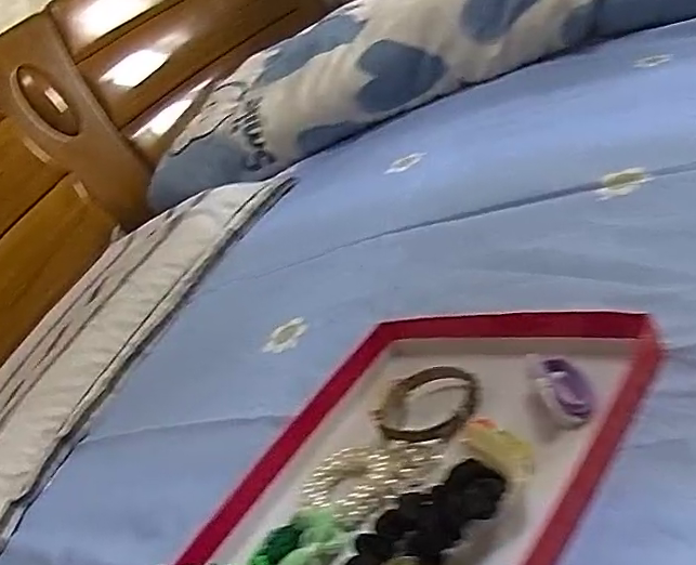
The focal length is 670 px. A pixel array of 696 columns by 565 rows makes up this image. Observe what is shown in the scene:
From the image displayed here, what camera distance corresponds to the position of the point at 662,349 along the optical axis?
1.083 feet

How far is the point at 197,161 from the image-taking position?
1.135m

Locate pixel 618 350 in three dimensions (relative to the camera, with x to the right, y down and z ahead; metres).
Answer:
(0.148, 0.034, 0.344)

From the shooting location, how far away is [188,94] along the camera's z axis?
1.452m

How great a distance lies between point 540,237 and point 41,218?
979 millimetres

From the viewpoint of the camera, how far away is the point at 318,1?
72.12 inches

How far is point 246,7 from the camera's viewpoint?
5.360 ft

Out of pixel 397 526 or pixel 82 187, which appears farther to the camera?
pixel 82 187

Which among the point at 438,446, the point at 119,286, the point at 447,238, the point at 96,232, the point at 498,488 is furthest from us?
the point at 96,232

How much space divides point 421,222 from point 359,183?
222 mm

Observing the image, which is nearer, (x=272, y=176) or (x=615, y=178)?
(x=615, y=178)

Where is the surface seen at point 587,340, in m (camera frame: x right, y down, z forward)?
(0.135, 0.030, 0.360)

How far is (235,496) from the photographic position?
387mm

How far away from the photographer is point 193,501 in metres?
0.459

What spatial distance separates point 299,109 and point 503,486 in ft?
2.853

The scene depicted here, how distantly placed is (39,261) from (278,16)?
947mm

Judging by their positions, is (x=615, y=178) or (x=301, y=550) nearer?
(x=301, y=550)

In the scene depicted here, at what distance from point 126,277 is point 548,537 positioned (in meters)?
0.761

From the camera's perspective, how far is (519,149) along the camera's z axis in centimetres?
66.8

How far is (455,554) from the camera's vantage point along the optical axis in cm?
28.8

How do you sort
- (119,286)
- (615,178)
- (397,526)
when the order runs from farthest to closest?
(119,286), (615,178), (397,526)

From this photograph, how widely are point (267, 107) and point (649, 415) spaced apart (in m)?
0.916

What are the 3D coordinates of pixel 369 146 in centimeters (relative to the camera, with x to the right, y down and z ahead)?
(2.7, -19.9, 96.2)
